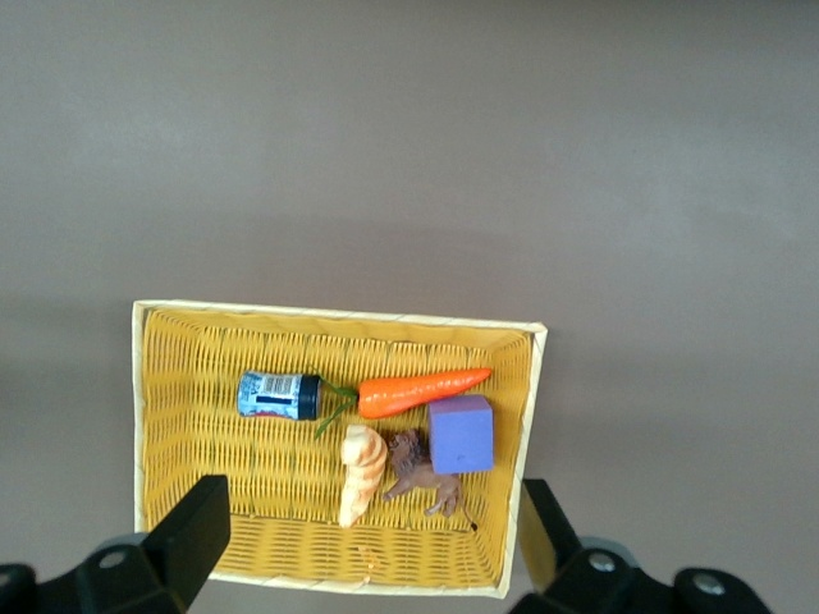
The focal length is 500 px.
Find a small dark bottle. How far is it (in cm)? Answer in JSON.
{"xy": [279, 395], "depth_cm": 49.0}
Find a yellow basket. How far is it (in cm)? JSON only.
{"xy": [145, 422], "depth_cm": 48.2}
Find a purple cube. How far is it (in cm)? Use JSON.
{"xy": [461, 436], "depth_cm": 48.6}
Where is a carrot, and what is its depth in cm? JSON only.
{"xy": [416, 392], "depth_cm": 51.0}
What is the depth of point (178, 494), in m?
0.54
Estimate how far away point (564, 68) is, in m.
0.49
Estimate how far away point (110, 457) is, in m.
0.54
